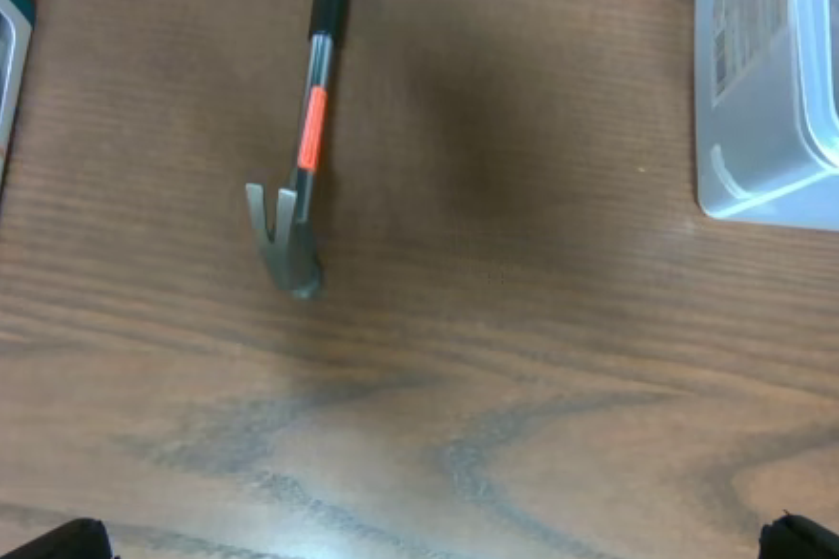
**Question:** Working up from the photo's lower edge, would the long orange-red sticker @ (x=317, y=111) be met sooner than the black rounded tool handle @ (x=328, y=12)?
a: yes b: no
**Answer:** a

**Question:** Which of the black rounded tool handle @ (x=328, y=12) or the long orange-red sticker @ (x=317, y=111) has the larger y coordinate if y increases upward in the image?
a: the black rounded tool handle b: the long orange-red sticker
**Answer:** a

